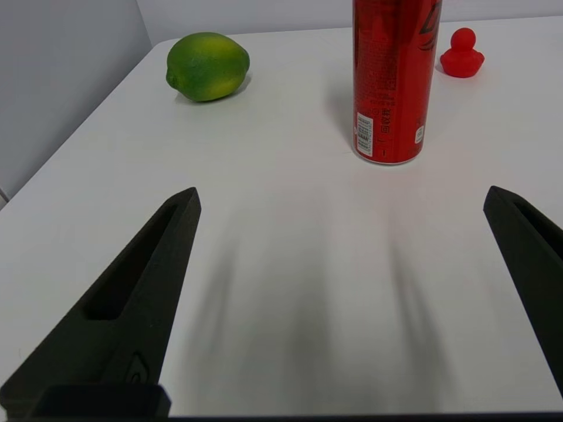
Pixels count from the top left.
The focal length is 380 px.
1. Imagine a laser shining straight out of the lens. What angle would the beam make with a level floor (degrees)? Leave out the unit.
41
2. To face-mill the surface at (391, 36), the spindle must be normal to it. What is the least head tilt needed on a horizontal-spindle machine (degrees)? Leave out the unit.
3
